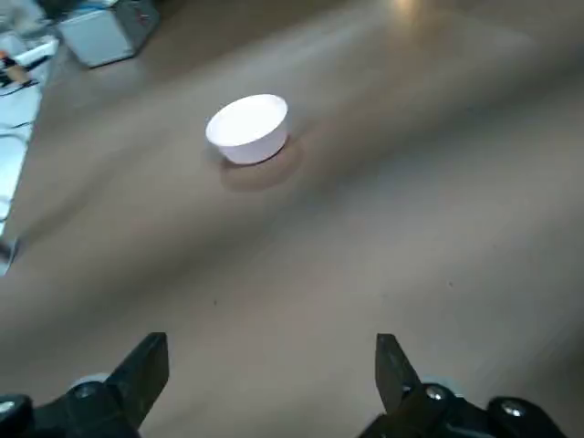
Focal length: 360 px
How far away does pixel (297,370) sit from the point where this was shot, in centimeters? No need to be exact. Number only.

31

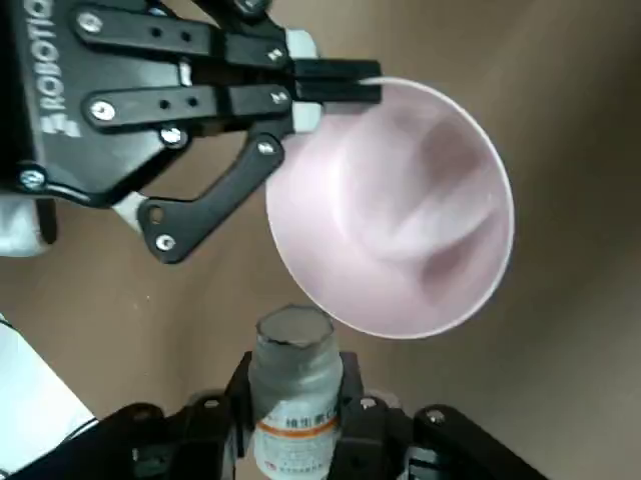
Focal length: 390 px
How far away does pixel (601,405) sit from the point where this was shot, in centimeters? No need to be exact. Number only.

31

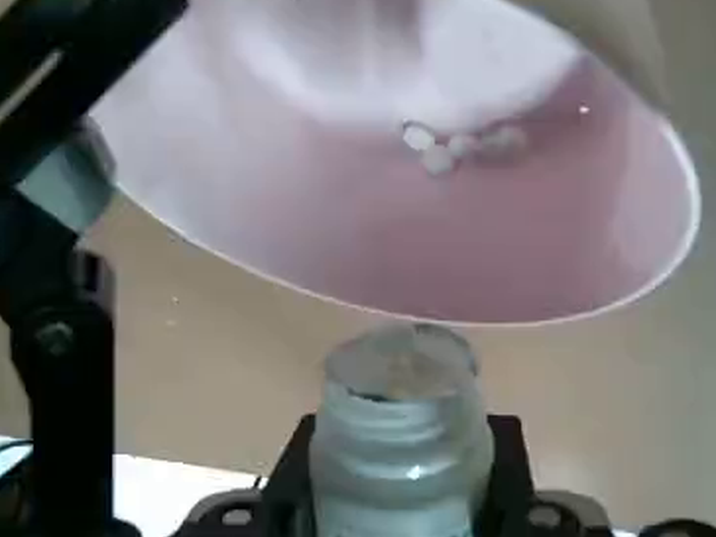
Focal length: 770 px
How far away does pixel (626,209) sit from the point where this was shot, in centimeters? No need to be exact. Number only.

16

